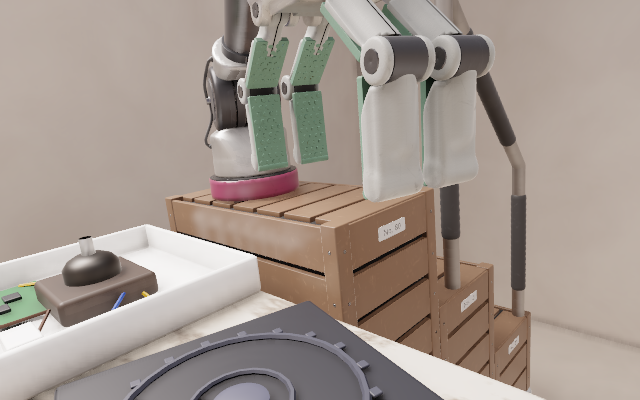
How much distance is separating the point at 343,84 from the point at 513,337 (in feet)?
4.880

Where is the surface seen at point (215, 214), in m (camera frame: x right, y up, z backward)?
(-0.192, -0.027, -0.767)

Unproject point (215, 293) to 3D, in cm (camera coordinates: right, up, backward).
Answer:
(-14.0, -12.5, -55.8)

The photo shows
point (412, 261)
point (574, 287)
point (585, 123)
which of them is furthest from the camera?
point (574, 287)

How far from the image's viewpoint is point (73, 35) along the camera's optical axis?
4.188ft

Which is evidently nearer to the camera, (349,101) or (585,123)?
(585,123)

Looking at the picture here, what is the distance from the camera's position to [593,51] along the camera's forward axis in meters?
1.489

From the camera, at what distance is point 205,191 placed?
3.071 feet

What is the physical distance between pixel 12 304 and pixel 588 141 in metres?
1.778

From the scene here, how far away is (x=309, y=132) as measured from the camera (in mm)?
273

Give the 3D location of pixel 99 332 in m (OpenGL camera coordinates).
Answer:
(-0.241, -0.145, -0.457)

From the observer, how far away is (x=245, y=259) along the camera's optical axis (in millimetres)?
594

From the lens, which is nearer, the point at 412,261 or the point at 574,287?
the point at 412,261

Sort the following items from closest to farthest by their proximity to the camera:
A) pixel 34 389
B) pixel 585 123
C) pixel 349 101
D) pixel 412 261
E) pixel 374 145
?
pixel 374 145
pixel 34 389
pixel 412 261
pixel 585 123
pixel 349 101

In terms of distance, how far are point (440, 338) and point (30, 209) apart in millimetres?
1196

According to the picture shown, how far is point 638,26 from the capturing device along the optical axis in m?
1.388

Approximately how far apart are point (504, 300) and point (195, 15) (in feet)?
5.883

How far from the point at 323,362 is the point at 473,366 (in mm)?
648

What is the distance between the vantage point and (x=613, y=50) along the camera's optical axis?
1.449 meters

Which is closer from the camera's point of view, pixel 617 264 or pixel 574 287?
pixel 617 264

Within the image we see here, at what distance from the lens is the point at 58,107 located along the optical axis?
49.76 inches

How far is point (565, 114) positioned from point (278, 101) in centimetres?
166.7

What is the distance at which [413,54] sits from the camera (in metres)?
0.138
